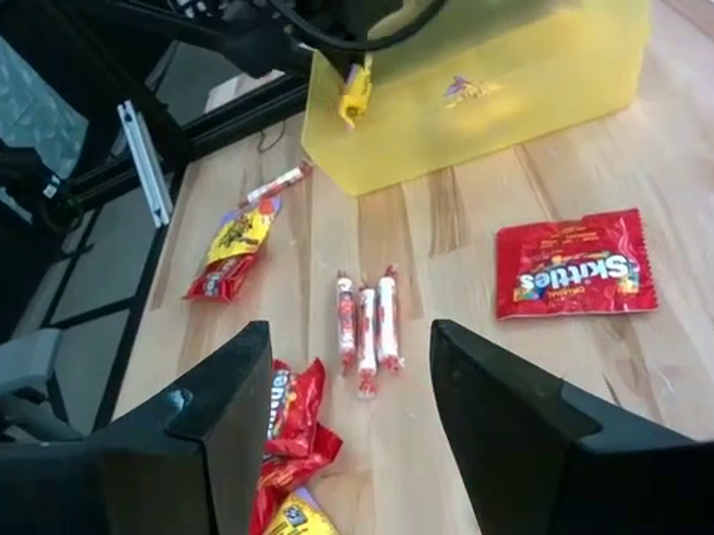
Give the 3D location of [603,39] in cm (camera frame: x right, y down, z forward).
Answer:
(16.1, -15.0, 32.9)

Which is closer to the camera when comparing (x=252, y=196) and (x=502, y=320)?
(x=502, y=320)

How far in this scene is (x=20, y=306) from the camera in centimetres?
228.3

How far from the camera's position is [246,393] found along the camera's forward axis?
0.244ft

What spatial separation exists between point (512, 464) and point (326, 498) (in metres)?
0.230

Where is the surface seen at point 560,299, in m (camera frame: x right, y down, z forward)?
(0.117, 0.018, 0.289)

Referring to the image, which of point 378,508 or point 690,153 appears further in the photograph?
point 690,153

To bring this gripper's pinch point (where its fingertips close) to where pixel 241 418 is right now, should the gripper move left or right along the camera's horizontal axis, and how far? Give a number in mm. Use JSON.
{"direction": "left", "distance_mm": 19}

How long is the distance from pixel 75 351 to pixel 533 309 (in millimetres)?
2207

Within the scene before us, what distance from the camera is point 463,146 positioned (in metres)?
0.390

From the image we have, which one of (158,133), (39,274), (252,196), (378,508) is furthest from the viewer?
(39,274)

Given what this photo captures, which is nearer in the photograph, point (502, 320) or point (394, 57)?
point (502, 320)

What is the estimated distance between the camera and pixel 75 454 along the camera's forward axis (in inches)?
1.32

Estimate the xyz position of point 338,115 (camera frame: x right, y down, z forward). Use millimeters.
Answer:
(-18, -143, 454)

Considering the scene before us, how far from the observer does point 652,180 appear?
1.047 ft

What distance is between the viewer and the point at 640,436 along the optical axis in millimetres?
64

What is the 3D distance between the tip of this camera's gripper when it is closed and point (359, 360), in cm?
21.5

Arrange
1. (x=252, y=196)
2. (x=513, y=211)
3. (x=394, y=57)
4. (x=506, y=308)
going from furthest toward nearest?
(x=394, y=57) → (x=252, y=196) → (x=513, y=211) → (x=506, y=308)

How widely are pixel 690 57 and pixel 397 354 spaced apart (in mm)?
305

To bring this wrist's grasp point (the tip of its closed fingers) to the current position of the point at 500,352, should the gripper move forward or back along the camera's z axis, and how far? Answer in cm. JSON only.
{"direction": "back", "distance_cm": 1.7}

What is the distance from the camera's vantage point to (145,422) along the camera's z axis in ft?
0.197

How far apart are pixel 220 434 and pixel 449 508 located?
223 mm

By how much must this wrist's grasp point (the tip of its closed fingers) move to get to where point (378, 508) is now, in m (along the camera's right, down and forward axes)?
(0.010, 0.113, 0.154)

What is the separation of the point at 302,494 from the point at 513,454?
233 millimetres

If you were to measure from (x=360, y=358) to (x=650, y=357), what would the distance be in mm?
159

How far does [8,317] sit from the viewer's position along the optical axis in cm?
219.3

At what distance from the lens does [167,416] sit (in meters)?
0.062
